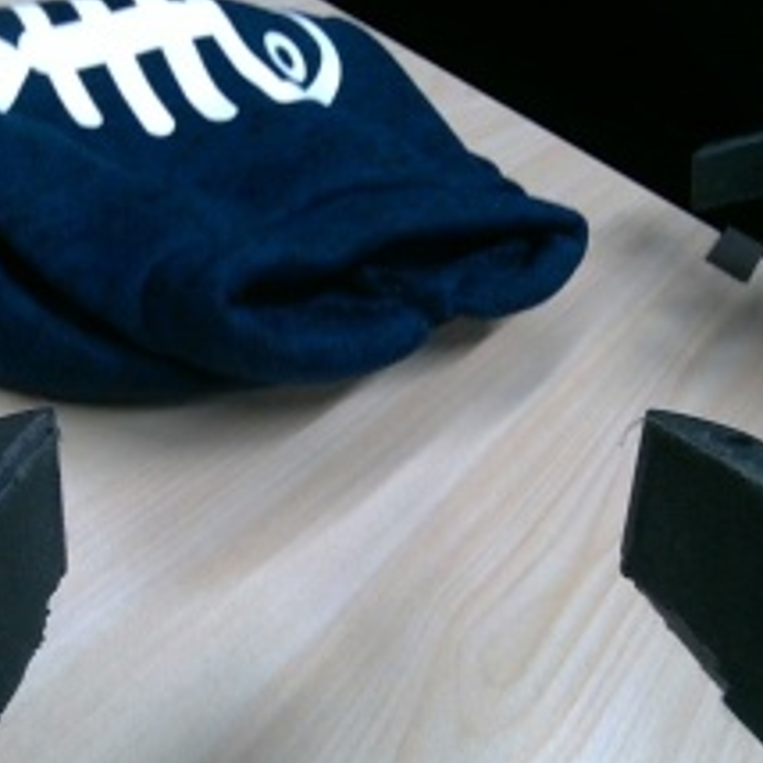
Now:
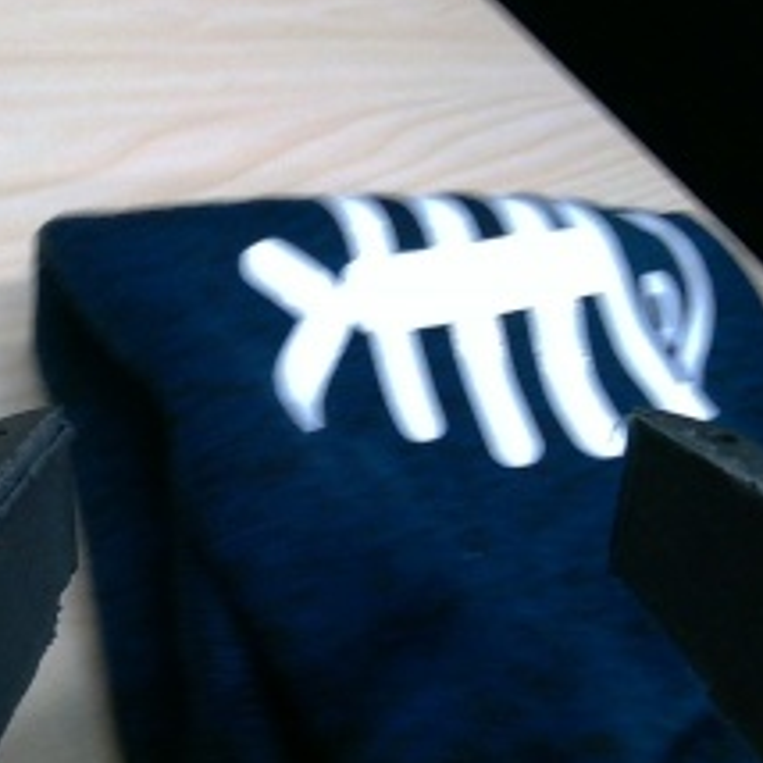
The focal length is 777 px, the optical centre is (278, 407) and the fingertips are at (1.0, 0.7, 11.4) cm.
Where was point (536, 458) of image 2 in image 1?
[173, 128]
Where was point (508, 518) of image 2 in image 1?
[156, 159]
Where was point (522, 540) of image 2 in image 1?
[167, 170]
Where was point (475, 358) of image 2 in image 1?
[122, 81]
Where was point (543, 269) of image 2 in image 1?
[164, 24]
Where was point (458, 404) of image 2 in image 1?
[113, 107]
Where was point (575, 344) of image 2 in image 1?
[198, 66]
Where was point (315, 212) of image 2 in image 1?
out of view
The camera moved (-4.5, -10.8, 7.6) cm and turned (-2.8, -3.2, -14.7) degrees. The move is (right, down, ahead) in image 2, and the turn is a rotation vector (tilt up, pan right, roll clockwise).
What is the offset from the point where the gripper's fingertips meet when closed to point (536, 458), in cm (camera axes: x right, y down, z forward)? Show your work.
Same point in image 1: (173, 128)
Lens distortion: small
With the camera's turn undone = (173, 128) rotated by (2.8, 3.2, 14.7) degrees = (295, 73)
Parallax in y = 73 - 458 = -385 px
Pixels from centre = 73 - 407 = -334 px
Depth = (focal length × move down - pixels from centre × move ahead) / parallax = (777 × (-10.8) - (-334) × 7.6) / (-385) = (-8391.6 - (-2538.4)) / (-385) = -5853.2 / (-385) = 15.2 cm
Right of the camera = (x - centre x) × depth / focal length = (536 - 278) × 15.2 / 777 = 5.0 cm
Down from the camera = (y - centre y) × depth / focal length = (458 - 407) × 15.2 / 777 = 1.0 cm
Offset = (right, down, depth) - fingertips = (5.0, 1.0, 15.2) - (1.0, 0.7, 11.4) = (4.0, 0.3, 3.8) cm
Between the fingers? no
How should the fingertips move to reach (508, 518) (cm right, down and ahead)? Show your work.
Same point in image 1: (156, 159)
Lens distortion: small
With the camera's turn undone = (156, 159) rotated by (2.8, 3.2, 14.7) degrees = (270, 100)
Parallax in y = 100 - 518 = -418 px
Pixels from centre = 100 - 407 = -307 px
Depth = (focal length × move down - pixels from centre × move ahead) / parallax = (777 × (-10.8) - (-307) × 7.6) / (-418) = (-8391.6 - (-2333.2)) / (-418) = -6058.4 / (-418) = 14.5 cm
Right of the camera = (x - centre x) × depth / focal length = (508 - 278) × 14.5 / 777 = 4.3 cm
Down from the camera = (y - centre y) × depth / focal length = (518 - 407) × 14.5 / 777 = 2.1 cm
Offset = (right, down, depth) - fingertips = (4.3, 2.1, 14.5) - (1.0, 0.7, 11.4) = (3.3, 1.4, 3.1) cm
Between the fingers? no
